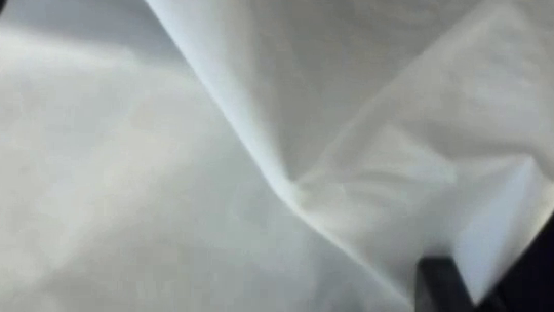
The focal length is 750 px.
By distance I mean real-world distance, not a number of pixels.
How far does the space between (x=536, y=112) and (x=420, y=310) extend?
0.168 ft

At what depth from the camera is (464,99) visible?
168 millimetres

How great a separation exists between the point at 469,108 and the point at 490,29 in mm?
18

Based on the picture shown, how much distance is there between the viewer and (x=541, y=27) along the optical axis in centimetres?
16.9

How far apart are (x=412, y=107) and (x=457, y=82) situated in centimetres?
1.1

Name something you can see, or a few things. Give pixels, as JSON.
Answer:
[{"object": "napkin", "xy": [146, 192]}]

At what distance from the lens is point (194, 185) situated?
0.631ft

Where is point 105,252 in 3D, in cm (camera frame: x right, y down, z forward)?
(-4.4, 2.5, 19.3)

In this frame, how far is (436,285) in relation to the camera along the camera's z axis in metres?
0.150

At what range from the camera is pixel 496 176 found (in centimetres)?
16.2

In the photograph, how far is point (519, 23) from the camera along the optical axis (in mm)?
169

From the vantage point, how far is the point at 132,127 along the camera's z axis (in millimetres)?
197

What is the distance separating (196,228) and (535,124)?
0.085 m

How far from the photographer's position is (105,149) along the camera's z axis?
0.198 metres

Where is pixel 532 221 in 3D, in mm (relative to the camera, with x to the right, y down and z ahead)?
(55, 14, 158)
